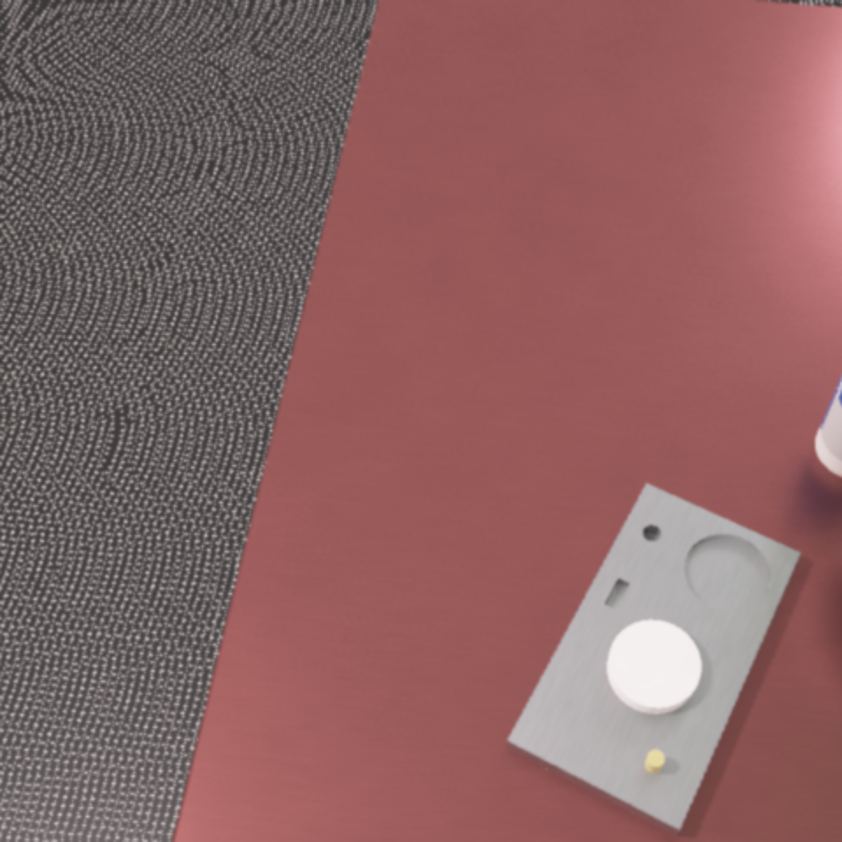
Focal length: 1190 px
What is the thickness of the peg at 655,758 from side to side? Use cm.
0.9
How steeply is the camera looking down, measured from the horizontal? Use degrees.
56
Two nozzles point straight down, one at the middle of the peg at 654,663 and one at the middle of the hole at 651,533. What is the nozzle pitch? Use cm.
8.5
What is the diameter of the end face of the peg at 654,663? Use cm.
5.0
